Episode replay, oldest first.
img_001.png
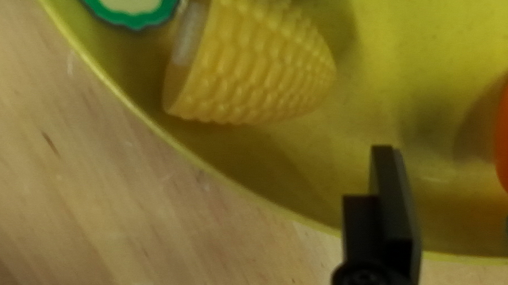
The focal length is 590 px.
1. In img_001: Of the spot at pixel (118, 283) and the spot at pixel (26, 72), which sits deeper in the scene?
The spot at pixel (118, 283).
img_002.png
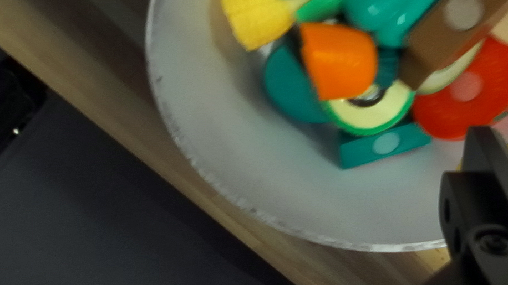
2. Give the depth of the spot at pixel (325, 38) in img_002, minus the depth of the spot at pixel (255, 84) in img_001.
119mm.
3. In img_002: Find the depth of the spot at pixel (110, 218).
About 547mm.
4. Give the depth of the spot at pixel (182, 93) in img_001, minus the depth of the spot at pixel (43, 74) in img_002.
-326mm.
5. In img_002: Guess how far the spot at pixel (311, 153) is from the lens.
About 316mm.
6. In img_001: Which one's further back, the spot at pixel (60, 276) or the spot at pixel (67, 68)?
The spot at pixel (60, 276).
